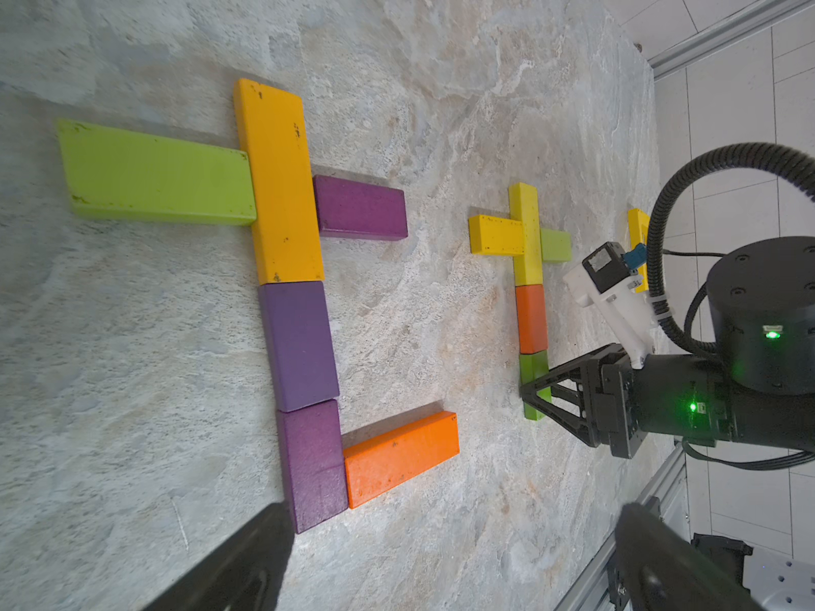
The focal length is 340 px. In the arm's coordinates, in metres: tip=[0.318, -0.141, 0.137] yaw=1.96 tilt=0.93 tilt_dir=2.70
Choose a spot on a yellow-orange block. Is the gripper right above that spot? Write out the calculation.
Yellow-orange block: at (268, 109)
Where the gripper would land: (303, 444)
Gap right in the picture ≈ -0.025 m
Gap up in the picture ≈ 0.153 m
Picture right, in the arm's axes = (cos(yaw), sin(yaw)) = (cos(1.96), sin(1.96)) = (-0.379, 0.925)
Picture up, in the arm's axes = (-sin(yaw), cos(yaw)) = (-0.925, -0.379)
Move = gap right × picture right + gap up × picture up = -0.025 × (-0.379, 0.925) + 0.153 × (-0.925, -0.379) = (-0.132, -0.081) m
Target = tip + move = (0.318, -0.141) + (-0.132, -0.081) = (0.186, -0.222) m
Length of the move = √((-0.132)² + (-0.081)²) = 0.155 m
Lined up (within 0.02 m)? 0.155 ≥ 0.02, so no
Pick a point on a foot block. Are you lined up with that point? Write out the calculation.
Foot block: at (404, 452)
Where the gripper would land: (303, 444)
Gap right in the picture ≈ 0.063 m
Gap up in the picture ≈ -0.015 m
Picture right, in the arm's axes = (cos(yaw), sin(yaw)) = (cos(1.96), sin(1.96)) = (-0.379, 0.925)
Picture up, in the arm's axes = (-sin(yaw), cos(yaw)) = (-0.925, -0.379)
Move = gap right × picture right + gap up × picture up = 0.063 × (-0.379, 0.925) + (-0.015) × (-0.925, -0.379) = (-0.010, 0.064) m
Target = tip + move = (0.318, -0.141) + (-0.010, 0.064) = (0.308, -0.077) m
Length of the move = √((-0.010)² + 0.064²) = 0.065 m
Lined up (within 0.02 m)? 0.065 ≥ 0.02, so no
